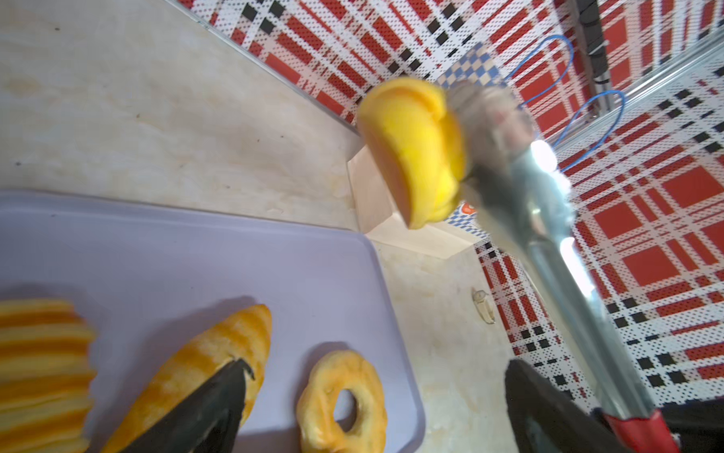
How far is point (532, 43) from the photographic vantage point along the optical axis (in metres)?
0.537

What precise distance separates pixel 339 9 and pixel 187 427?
561 millimetres

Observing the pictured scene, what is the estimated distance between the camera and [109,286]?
0.208m

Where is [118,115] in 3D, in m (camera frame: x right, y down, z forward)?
(-0.231, -0.099, 0.269)

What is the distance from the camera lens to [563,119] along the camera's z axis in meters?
0.708

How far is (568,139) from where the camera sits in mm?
731

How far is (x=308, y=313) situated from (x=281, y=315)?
0.033 meters

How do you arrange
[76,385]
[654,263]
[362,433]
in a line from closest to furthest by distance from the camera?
1. [76,385]
2. [362,433]
3. [654,263]

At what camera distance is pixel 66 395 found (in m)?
0.151

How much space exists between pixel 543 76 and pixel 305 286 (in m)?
0.680

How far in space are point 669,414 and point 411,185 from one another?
0.215 meters

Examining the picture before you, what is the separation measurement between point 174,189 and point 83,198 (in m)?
0.065

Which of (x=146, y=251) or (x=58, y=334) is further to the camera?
(x=146, y=251)

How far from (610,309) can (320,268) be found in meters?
0.689

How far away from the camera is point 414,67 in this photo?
1.854 feet

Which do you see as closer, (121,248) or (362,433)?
(121,248)

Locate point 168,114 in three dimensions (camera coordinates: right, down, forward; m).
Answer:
(-0.211, -0.115, 0.306)

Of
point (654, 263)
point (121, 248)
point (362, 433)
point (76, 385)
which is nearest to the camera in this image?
point (76, 385)

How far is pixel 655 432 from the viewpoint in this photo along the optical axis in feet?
0.450

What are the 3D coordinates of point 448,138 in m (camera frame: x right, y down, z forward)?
(0.038, -0.035, 0.115)

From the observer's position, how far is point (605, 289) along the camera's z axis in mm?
617

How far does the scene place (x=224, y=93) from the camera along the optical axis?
1.241 ft

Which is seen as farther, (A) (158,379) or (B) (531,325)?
(B) (531,325)
